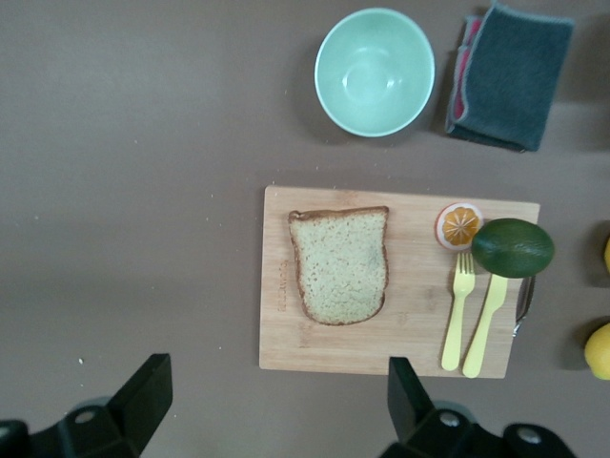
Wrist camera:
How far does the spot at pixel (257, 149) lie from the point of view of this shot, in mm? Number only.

434

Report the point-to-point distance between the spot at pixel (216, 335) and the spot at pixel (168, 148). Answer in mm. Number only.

244

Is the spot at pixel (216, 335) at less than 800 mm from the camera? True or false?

true

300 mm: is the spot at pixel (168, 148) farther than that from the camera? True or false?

true

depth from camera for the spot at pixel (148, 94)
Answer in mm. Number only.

418

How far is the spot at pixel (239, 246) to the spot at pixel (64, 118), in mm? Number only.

250

